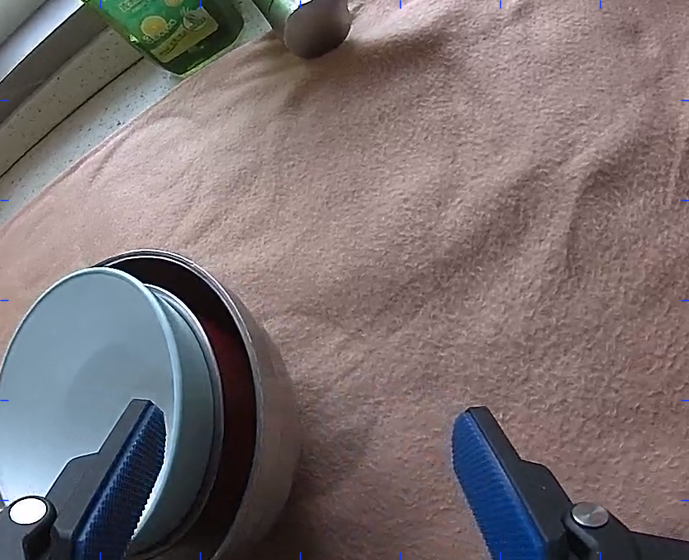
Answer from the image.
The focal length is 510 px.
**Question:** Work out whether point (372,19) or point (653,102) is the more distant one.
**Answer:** Point (372,19)

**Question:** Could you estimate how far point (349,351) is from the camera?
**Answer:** 22.5 cm

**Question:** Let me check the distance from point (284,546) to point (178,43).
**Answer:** 37.5 cm

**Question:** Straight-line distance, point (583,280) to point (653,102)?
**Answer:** 9.7 cm

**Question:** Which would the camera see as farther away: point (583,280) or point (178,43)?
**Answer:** Point (178,43)

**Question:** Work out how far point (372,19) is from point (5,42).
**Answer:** 48.8 cm

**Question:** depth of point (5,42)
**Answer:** 46.9 cm

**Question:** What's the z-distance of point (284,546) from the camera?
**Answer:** 20.5 cm

